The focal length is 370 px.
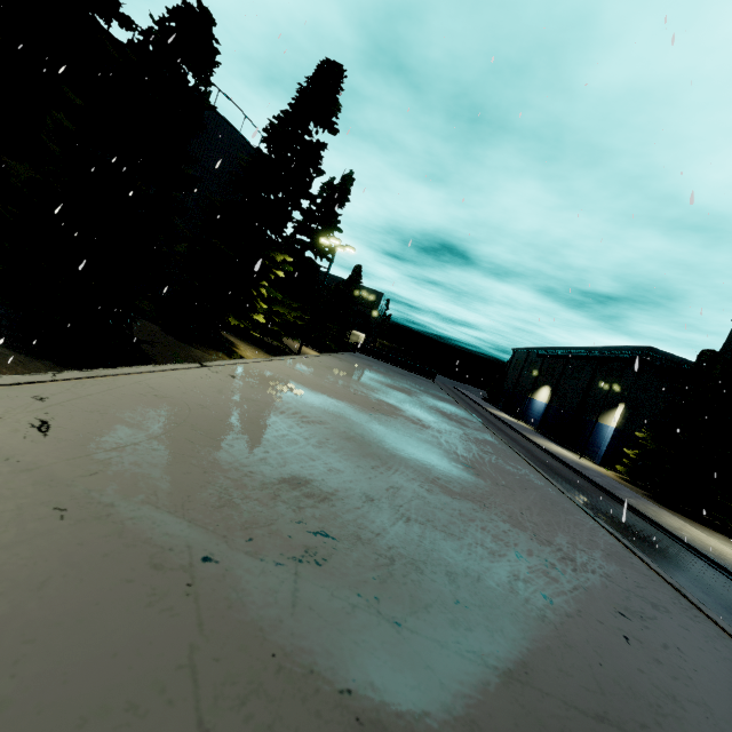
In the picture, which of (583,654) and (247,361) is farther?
(247,361)

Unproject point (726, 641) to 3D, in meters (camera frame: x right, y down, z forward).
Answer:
(1.12, 0.86, 1.14)

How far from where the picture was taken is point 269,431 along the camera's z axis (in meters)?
1.47

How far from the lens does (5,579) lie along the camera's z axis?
0.51 meters

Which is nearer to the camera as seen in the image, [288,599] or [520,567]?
[288,599]

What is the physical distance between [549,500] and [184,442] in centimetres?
190

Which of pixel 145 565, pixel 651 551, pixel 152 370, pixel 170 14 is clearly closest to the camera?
pixel 145 565

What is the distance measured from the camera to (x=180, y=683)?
460mm

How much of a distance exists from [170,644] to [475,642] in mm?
558

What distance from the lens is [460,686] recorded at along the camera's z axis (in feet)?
2.00

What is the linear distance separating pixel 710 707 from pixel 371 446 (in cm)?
128

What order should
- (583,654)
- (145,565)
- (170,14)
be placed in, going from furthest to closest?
(170,14)
(583,654)
(145,565)

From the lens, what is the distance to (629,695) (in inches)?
29.0

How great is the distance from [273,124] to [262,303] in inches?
422

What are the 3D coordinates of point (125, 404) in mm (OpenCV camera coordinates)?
(-802, 128, 1219)

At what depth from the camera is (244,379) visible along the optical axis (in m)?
2.20

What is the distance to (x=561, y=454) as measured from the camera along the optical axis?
4172cm

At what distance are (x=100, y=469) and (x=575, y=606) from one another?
49.8 inches

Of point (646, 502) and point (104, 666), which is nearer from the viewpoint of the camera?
point (104, 666)

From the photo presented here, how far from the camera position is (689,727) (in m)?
0.71

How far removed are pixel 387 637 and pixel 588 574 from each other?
0.96 metres

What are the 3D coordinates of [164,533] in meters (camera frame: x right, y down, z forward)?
(-0.39, 0.32, 0.70)

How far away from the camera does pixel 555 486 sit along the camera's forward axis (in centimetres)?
246
